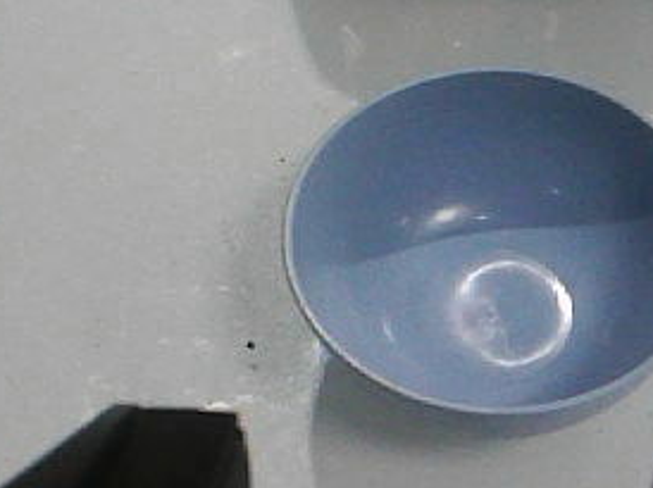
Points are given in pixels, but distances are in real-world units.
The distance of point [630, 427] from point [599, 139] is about 10.0cm.
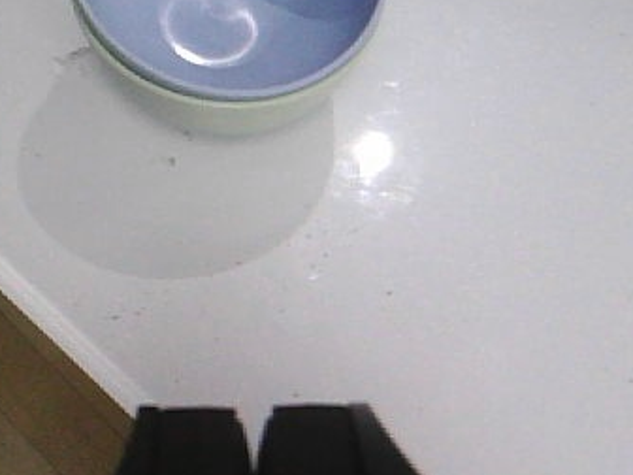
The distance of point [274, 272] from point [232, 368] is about 4.7cm.
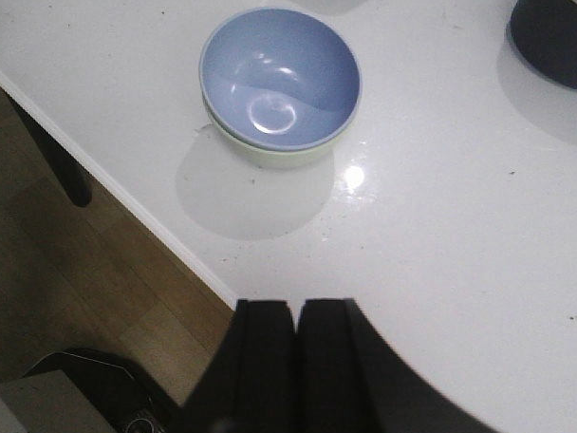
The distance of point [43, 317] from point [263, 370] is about 117.5cm.
